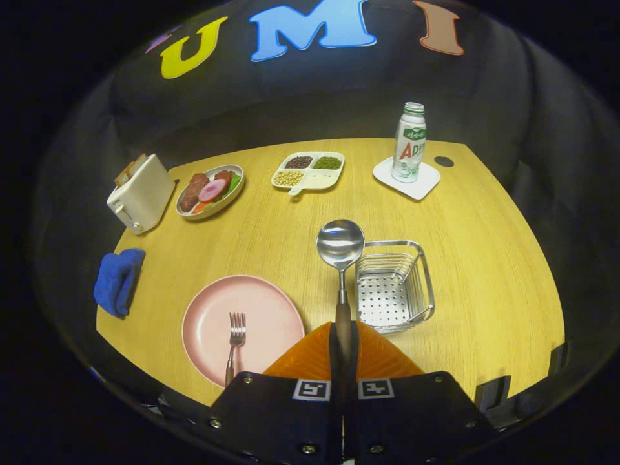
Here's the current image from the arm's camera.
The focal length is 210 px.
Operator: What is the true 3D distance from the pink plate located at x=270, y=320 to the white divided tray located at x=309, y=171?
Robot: 0.365 m.
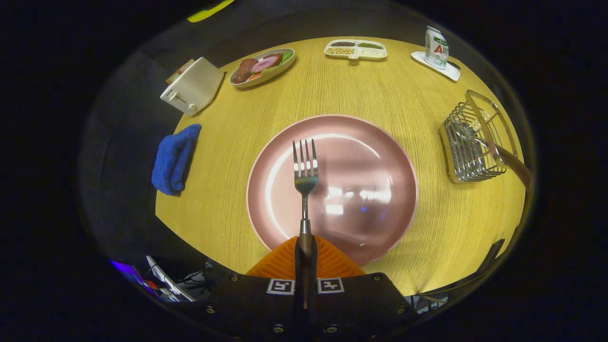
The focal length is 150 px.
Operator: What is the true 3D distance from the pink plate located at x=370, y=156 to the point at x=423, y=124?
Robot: 0.118 m.
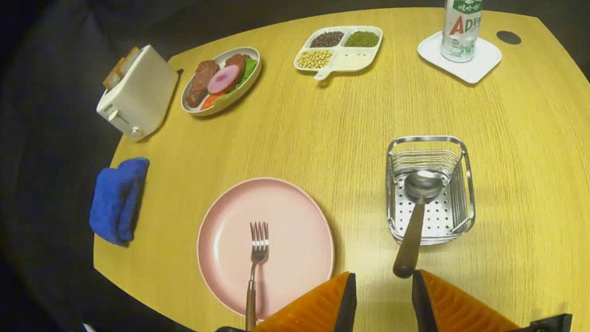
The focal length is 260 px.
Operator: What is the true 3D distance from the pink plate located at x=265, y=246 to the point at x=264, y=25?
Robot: 0.648 m.
